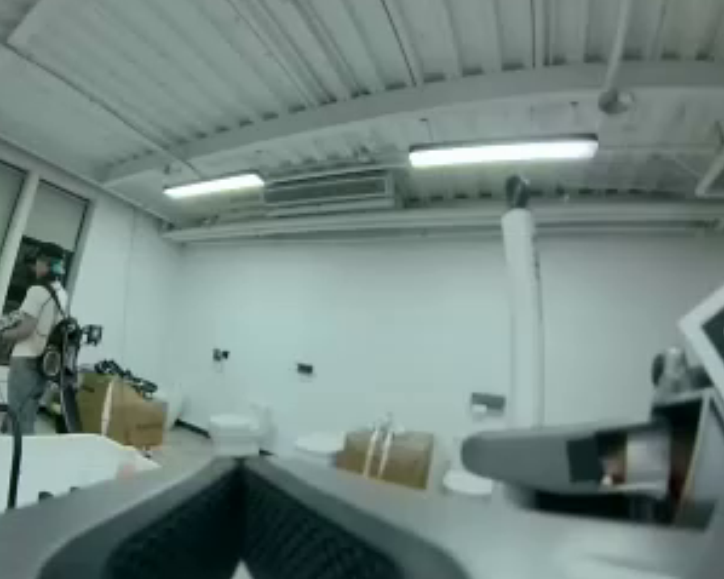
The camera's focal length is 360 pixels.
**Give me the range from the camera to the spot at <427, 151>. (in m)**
2.281

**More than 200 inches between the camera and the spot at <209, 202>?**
no

